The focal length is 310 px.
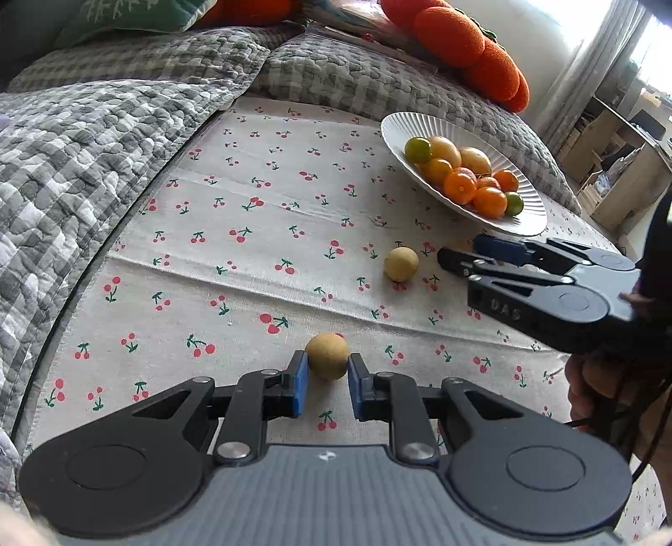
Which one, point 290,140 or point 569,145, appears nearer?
point 290,140

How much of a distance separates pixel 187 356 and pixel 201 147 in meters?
0.211

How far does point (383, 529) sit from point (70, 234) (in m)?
0.220

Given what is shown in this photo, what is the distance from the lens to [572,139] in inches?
61.58

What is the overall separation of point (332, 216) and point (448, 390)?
0.191m

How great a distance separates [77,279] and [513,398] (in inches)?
12.43

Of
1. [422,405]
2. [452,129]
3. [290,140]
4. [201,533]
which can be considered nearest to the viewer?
[201,533]

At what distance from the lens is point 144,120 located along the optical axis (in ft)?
0.695

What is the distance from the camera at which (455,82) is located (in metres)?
0.434

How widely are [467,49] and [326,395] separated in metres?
0.546

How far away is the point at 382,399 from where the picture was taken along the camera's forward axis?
100 mm

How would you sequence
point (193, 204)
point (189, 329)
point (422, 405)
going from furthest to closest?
point (193, 204) > point (189, 329) > point (422, 405)

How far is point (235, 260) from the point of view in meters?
0.209

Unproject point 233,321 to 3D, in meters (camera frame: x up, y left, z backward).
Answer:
(-0.020, 0.055, -0.184)

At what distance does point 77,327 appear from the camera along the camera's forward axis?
5.90 inches

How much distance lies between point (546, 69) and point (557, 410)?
2.528 m

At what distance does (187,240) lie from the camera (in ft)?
0.685

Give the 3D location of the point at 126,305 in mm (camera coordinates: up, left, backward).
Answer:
(-11, 125, -170)

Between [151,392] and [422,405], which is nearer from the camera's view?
[422,405]

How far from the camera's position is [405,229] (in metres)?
0.267

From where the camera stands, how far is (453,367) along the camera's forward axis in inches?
7.87

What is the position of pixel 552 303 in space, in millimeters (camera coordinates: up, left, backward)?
(-8, -114, -127)

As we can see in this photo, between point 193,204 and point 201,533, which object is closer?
point 201,533
